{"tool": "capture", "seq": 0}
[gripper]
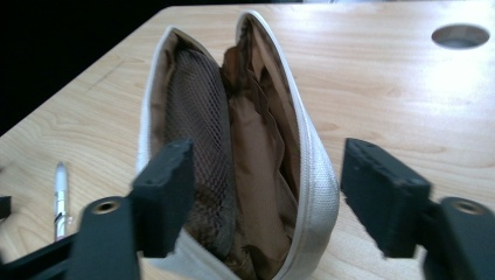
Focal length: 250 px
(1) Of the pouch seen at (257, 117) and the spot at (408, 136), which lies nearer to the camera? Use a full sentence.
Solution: Depth-wise, of the pouch seen at (257, 117) and the spot at (408, 136), the nearer is the spot at (408, 136).
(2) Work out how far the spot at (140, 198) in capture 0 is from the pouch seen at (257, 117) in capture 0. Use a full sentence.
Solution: From the spot at (140, 198) in capture 0 to the pouch seen at (257, 117) in capture 0 it is 8.2 inches.
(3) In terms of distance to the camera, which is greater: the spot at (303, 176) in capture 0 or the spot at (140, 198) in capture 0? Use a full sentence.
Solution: Depth comparison of the spot at (303, 176) in capture 0 and the spot at (140, 198) in capture 0: the farther is the spot at (303, 176) in capture 0.
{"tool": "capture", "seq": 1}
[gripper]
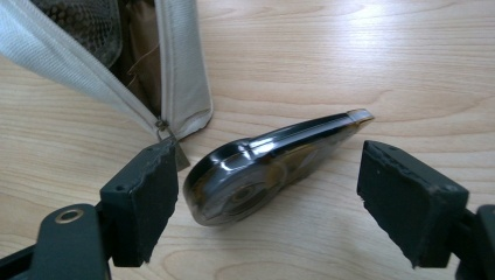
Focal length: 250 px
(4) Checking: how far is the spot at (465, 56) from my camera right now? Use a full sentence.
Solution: Looking through the camera, the spot at (465, 56) is about 6.5 inches away.
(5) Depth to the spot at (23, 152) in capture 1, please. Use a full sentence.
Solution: The camera is separated from the spot at (23, 152) in capture 1 by 7.7 inches.
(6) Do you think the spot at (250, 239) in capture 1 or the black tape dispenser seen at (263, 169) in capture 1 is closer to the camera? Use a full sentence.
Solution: Checking the spot at (250, 239) in capture 1 against the black tape dispenser seen at (263, 169) in capture 1, the one with less depth is the black tape dispenser seen at (263, 169) in capture 1.
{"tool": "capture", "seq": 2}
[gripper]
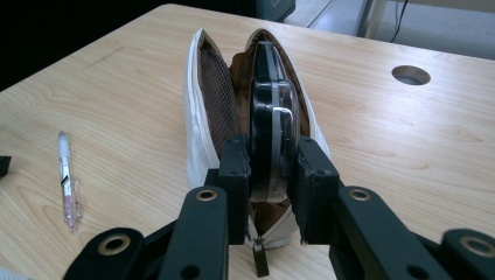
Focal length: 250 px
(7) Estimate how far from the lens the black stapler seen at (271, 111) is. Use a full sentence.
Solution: The camera depth at the black stapler seen at (271, 111) is 3.4 inches.
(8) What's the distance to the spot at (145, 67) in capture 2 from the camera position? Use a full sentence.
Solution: Measured from the camera, the spot at (145, 67) in capture 2 is 16.6 inches away.
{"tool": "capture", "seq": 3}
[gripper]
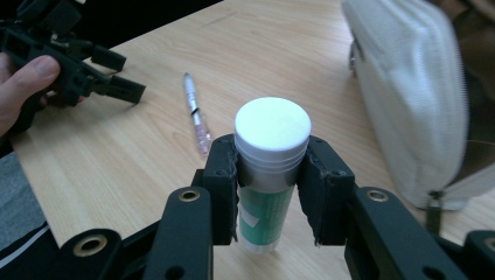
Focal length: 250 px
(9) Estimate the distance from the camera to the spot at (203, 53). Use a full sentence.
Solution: In camera coordinates, the spot at (203, 53) has a depth of 14.7 inches.
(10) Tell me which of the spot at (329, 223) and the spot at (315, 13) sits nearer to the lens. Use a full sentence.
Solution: From the camera's viewpoint, the closer of the spot at (329, 223) and the spot at (315, 13) is the spot at (329, 223).
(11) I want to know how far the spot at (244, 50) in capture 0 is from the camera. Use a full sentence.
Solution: The distance between the camera and the spot at (244, 50) in capture 0 comes out to 10.0 inches.
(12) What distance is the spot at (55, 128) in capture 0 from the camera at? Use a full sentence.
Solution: From the look of it, the spot at (55, 128) in capture 0 is 14.5 inches from the camera.
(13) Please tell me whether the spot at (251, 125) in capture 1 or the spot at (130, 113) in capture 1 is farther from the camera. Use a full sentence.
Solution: Of the spot at (251, 125) in capture 1 and the spot at (130, 113) in capture 1, the one farther from the camera is the spot at (251, 125) in capture 1.
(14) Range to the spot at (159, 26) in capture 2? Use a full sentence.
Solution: Looking through the camera, the spot at (159, 26) in capture 2 is about 20.7 inches away.
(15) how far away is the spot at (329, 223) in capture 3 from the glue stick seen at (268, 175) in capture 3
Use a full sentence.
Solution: The distance separating the glue stick seen at (268, 175) in capture 3 and the spot at (329, 223) in capture 3 is roughly 1.0 inches.
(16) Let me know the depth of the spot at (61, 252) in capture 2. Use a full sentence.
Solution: The depth of the spot at (61, 252) in capture 2 is 8.8 inches.
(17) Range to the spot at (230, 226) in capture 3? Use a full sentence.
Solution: The spot at (230, 226) in capture 3 has a depth from the camera of 3.1 inches.
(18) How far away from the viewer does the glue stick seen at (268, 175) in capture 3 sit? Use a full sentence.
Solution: The distance between the camera and the glue stick seen at (268, 175) in capture 3 comes out to 3.4 inches.
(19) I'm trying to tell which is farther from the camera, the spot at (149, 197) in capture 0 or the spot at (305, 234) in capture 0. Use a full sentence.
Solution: Of the spot at (149, 197) in capture 0 and the spot at (305, 234) in capture 0, the one with the larger depth is the spot at (305, 234) in capture 0.
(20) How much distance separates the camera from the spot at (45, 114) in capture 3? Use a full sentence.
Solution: The spot at (45, 114) in capture 3 appears at a camera distance of 12.1 inches.
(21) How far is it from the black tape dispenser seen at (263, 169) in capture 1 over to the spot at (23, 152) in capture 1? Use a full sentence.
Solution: The actual distance between the black tape dispenser seen at (263, 169) in capture 1 and the spot at (23, 152) in capture 1 is close to 7.8 inches.
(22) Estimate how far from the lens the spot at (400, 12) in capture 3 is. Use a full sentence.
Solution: The distance between the camera and the spot at (400, 12) in capture 3 comes out to 5.8 inches.
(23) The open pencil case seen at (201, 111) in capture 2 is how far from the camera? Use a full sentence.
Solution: The open pencil case seen at (201, 111) in capture 2 is at a depth of 6.3 inches.
